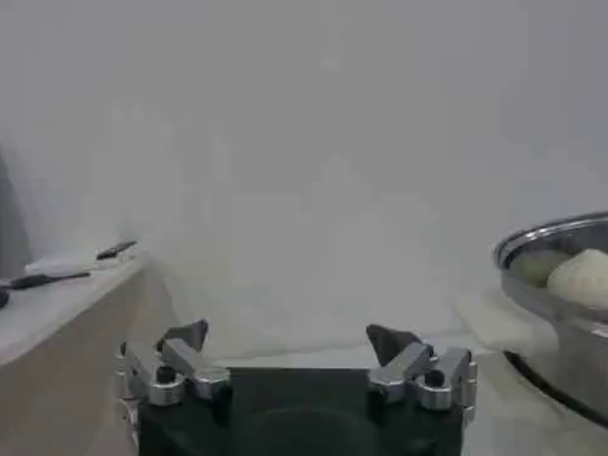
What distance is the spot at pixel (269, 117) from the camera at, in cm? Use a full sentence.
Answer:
The spot at pixel (269, 117) is at a depth of 65.8 centimeters.
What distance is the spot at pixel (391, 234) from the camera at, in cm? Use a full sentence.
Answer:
The spot at pixel (391, 234) is at a depth of 67.4 centimeters.
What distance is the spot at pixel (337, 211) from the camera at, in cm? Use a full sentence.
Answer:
The spot at pixel (337, 211) is at a depth of 67.3 centimeters.
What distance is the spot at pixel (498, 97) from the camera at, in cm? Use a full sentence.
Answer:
The spot at pixel (498, 97) is at a depth of 63.8 centimeters.
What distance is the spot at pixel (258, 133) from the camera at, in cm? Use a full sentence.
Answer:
The spot at pixel (258, 133) is at a depth of 66.2 centimeters.
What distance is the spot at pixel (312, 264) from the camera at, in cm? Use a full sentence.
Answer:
The spot at pixel (312, 264) is at a depth of 68.6 centimeters.
